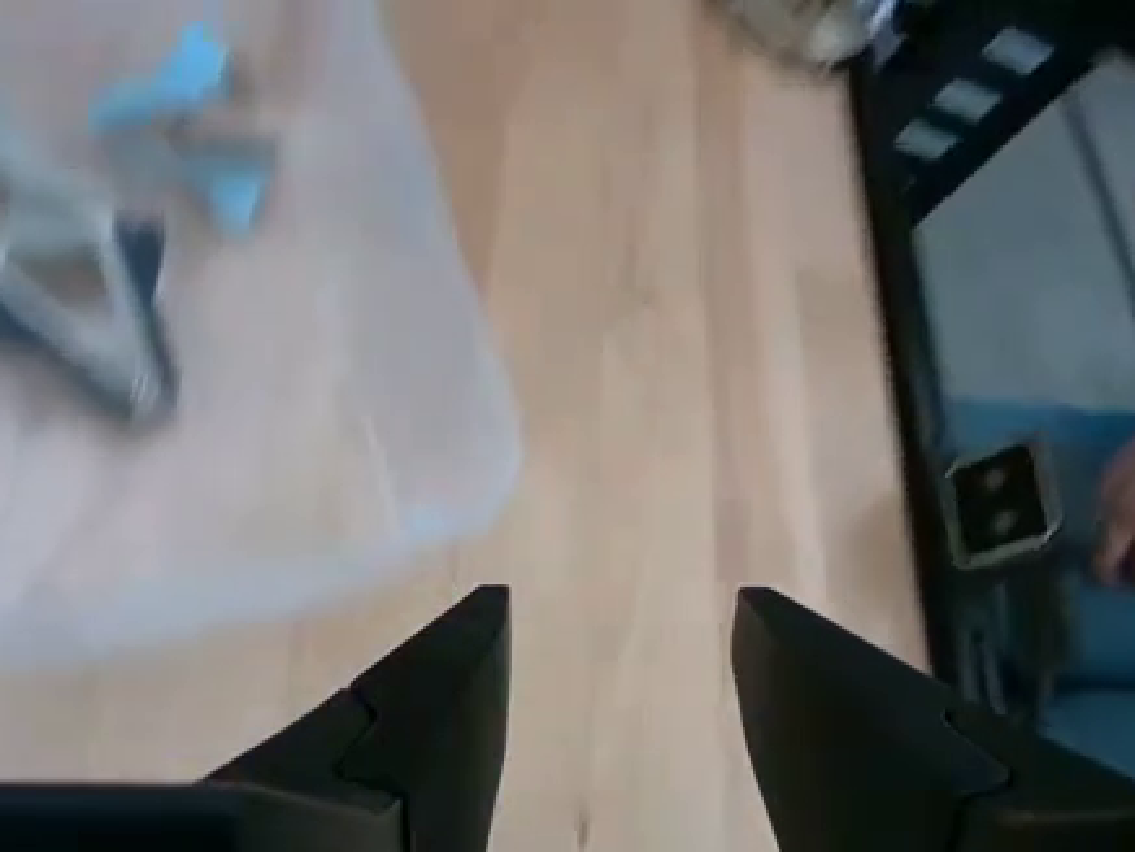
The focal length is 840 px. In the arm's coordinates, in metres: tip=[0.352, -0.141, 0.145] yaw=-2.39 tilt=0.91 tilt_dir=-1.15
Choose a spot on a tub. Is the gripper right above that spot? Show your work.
Tub: pixel (406, 494)
Spot straight below the gripper: (367, 787)
Error right in the image ≈ 0.003 m
Error up in the image ≈ 0.091 m
Image right, in the arm's axes = (cos(yaw), sin(yaw)) = (cos(-2.39), sin(-2.39)) = (-0.731, -0.683)
Image up, in the arm's axes = (-sin(yaw), cos(yaw)) = (0.683, -0.731)
Move = error right × image right + error up × image up = 0.003 × (-0.731, -0.683) + 0.091 × (0.683, -0.731) = (0.060, -0.069) m
Goal = tip + move = (0.352, -0.141) + (0.060, -0.069) = (0.412, -0.210) m
Length of the move = √(0.060² + (-0.069)²) = 0.091 m
Lined up (within 0.02 m)? 0.091 ≥ 0.02, so no
